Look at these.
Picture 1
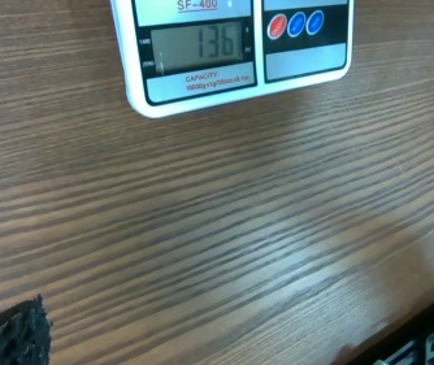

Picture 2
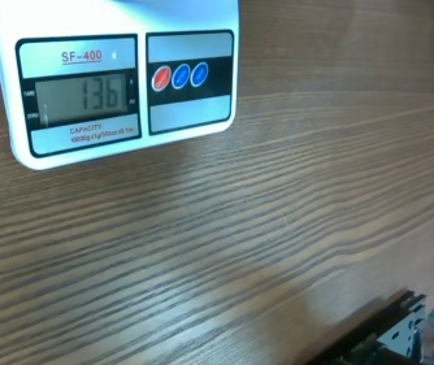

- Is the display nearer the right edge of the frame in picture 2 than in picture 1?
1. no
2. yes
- 1. no
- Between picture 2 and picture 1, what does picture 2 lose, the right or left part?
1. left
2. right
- 1. left
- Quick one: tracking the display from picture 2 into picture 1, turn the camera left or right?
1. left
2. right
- 2. right
